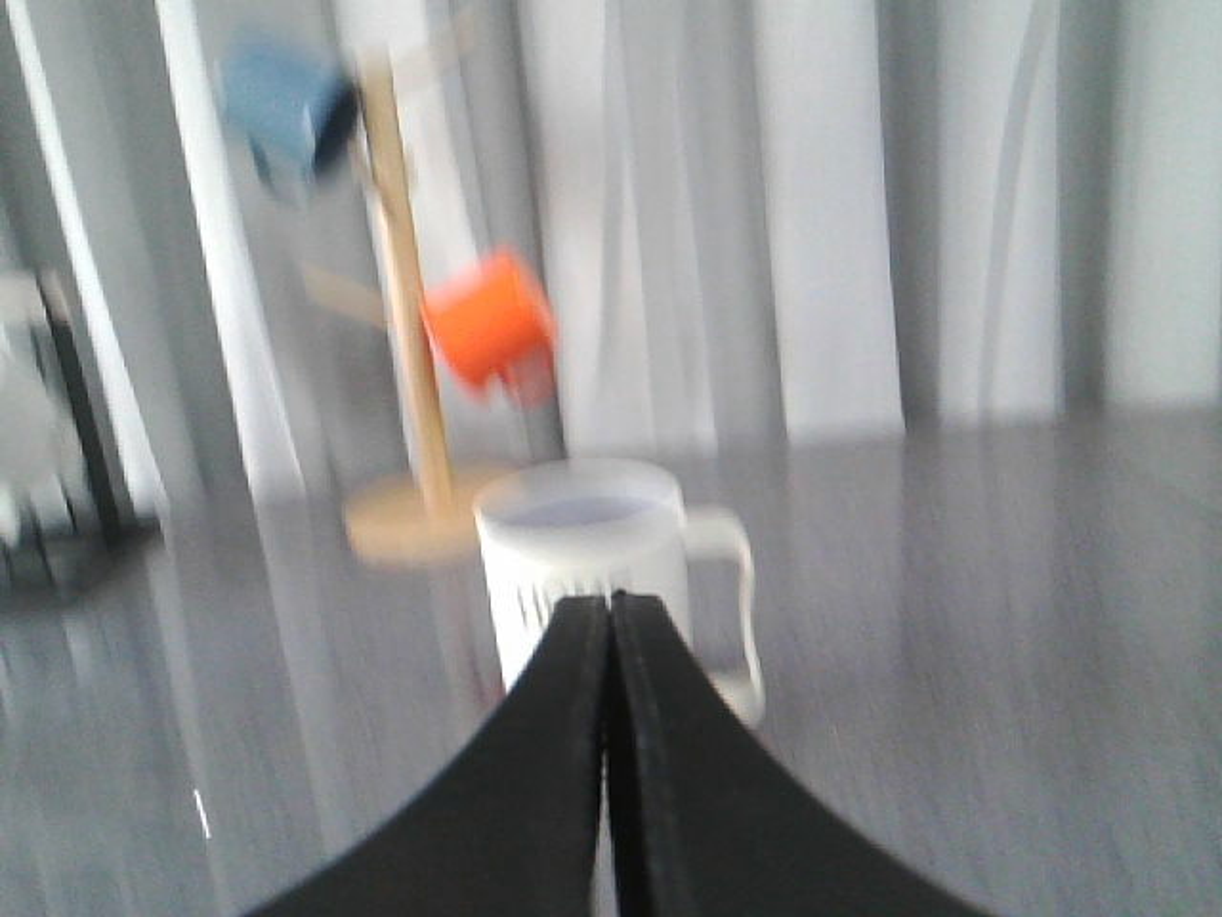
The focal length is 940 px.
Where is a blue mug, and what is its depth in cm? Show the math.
Position in the image: (294, 106)
Edge pixels: (240, 133), (341, 70)
Span in the image = √((341 − 240)² + (133 − 70)²) = 119 px
Physical span ≈ 7.5 cm
Depth = focal length × physical span ÷ span in the image = 940 × 7.5 ÷ 119 = 59.2 cm
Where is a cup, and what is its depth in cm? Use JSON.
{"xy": [575, 505], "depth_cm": 40.8}
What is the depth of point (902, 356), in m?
0.766
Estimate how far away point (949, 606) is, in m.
0.466
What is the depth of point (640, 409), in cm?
76.4
